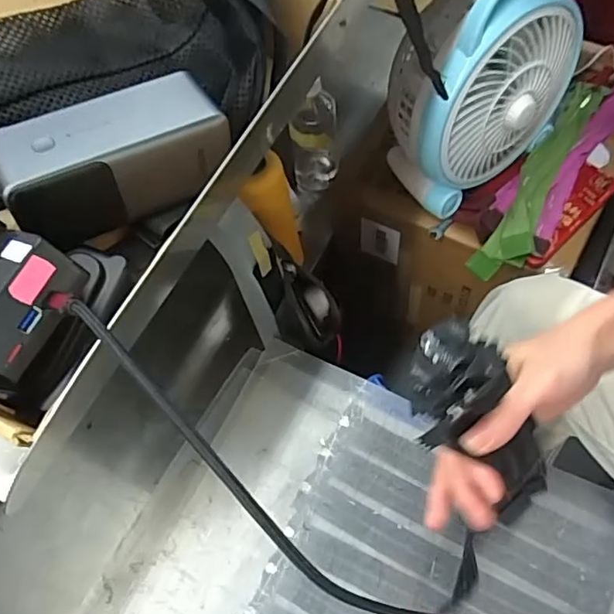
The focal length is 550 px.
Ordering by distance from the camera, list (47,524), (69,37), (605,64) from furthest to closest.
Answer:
(605,64)
(47,524)
(69,37)

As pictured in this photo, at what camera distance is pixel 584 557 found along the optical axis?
19.11 inches

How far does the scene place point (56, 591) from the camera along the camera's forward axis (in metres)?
0.67

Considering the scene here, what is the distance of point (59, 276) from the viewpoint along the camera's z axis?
11.22 inches

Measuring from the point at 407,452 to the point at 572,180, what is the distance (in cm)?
42.4

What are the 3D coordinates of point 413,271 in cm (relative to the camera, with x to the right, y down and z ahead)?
(15.7, -4.9, 81.2)

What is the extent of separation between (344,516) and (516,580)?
6.68 inches

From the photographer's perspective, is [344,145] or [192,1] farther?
[344,145]

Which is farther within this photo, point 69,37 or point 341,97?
point 341,97

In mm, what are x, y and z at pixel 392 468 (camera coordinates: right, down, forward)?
(87, 164, 538)

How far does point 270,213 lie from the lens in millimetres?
691

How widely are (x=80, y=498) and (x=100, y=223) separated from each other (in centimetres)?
52.7

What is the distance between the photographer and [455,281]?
30.89 inches

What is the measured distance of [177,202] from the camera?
1.155 ft

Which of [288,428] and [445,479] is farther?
[288,428]

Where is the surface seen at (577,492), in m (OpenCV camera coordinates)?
(0.264, 0.182, 0.511)

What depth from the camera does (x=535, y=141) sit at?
2.370 ft

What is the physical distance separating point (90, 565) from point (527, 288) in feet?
2.04

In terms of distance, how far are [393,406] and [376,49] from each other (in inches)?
24.98

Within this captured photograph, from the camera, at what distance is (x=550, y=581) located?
18.82 inches

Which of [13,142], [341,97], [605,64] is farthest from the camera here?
[341,97]

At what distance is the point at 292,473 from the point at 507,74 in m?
0.46

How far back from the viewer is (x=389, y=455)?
543 millimetres
